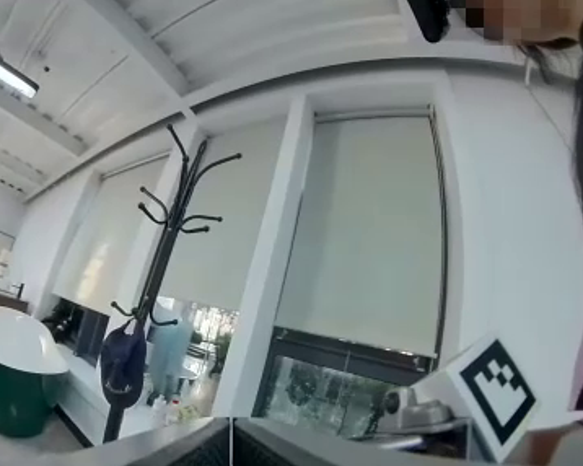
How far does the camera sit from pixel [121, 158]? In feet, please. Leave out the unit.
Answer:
8.1
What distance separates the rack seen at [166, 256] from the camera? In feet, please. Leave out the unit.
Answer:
2.4
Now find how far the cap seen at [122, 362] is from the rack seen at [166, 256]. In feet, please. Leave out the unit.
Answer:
1.2
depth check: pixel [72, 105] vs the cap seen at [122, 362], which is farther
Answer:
pixel [72, 105]
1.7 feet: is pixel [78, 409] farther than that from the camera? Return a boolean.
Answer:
true
